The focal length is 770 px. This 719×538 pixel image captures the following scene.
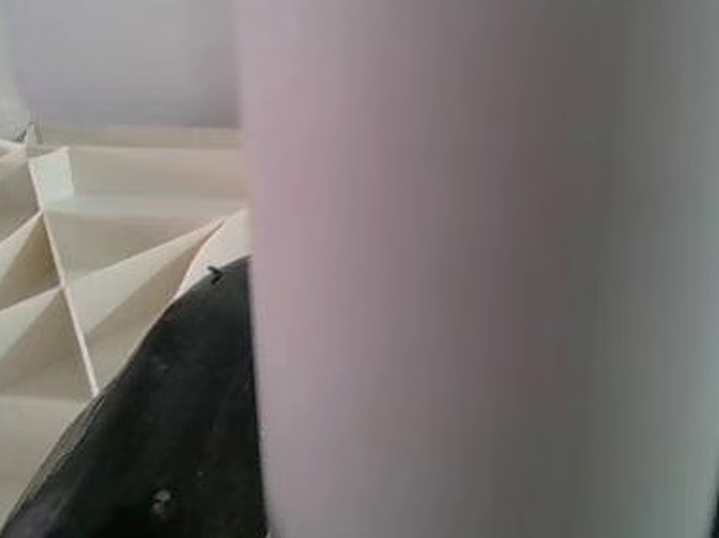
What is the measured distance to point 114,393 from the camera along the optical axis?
67 millimetres

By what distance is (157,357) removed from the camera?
0.07 meters

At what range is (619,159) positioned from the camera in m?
0.05

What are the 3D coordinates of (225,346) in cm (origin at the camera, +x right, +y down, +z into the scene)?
(-1.2, 0.7, 7.0)

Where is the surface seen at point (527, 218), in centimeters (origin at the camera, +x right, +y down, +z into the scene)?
(1.2, -0.4, 5.2)

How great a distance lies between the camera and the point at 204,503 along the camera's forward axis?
62 millimetres

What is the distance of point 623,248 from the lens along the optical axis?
53 mm

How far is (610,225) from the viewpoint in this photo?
5.2 cm

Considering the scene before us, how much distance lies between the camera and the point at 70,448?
64mm

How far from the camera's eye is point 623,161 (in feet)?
0.17

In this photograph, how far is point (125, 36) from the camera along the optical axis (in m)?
0.57

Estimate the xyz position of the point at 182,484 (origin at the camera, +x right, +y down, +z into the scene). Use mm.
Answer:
(-13, 16, 61)

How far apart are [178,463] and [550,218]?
3.4 cm
